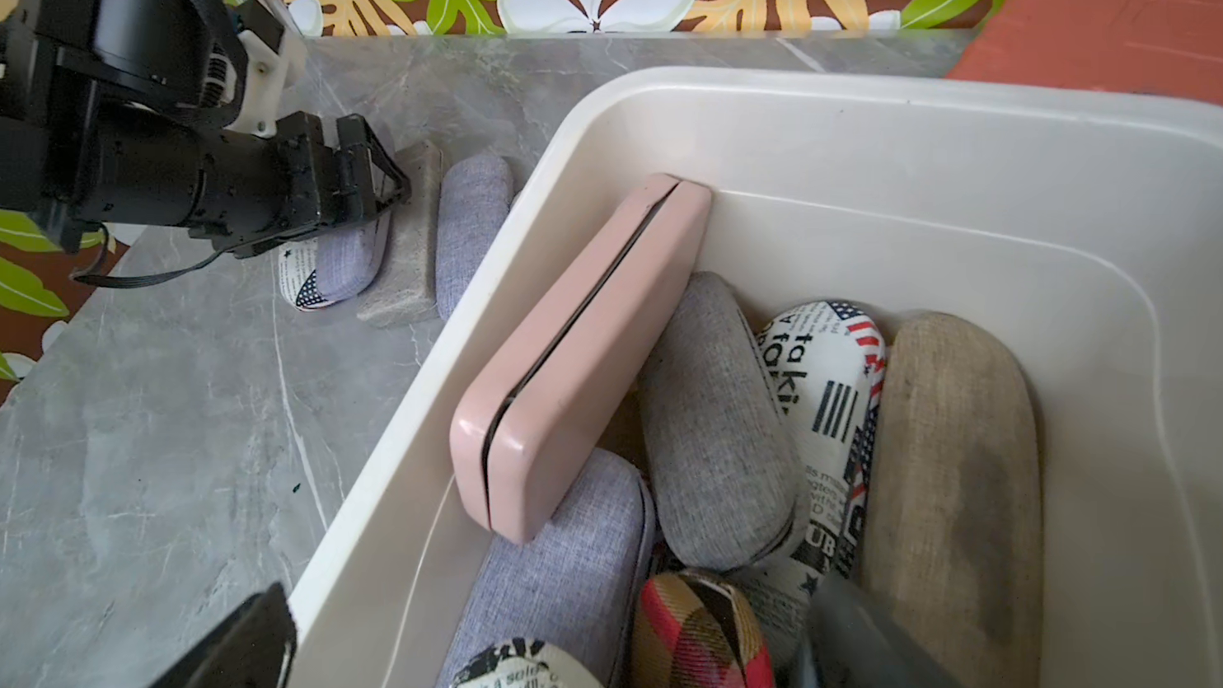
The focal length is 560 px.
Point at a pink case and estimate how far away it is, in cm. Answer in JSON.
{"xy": [539, 403], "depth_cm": 17.5}
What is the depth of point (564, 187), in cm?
23.1
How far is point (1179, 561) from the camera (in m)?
0.14
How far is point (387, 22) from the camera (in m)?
0.71
